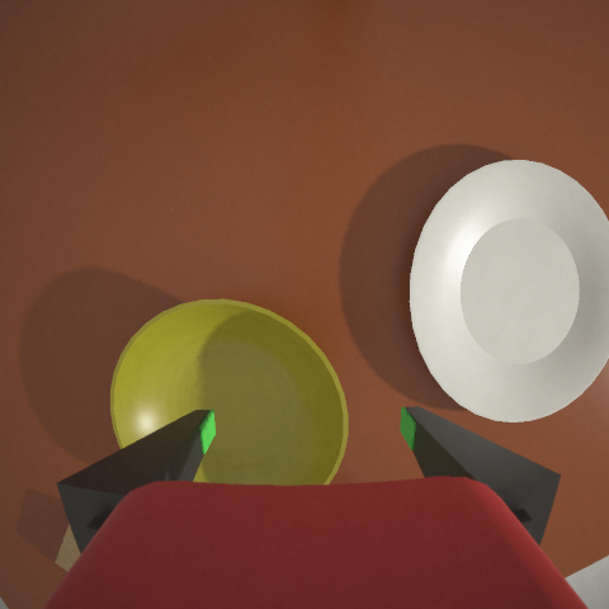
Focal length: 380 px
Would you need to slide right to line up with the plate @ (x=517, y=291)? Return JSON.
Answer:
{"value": true}
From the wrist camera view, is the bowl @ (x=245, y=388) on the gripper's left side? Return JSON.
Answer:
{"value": true}
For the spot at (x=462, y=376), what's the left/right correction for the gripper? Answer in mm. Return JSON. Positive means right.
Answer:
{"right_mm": 111}
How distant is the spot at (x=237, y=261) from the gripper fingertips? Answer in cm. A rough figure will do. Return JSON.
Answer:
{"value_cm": 15}
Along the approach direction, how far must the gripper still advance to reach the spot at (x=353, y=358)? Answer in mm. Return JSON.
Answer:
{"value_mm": 120}
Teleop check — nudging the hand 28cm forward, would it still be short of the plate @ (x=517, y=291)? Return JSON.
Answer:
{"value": false}
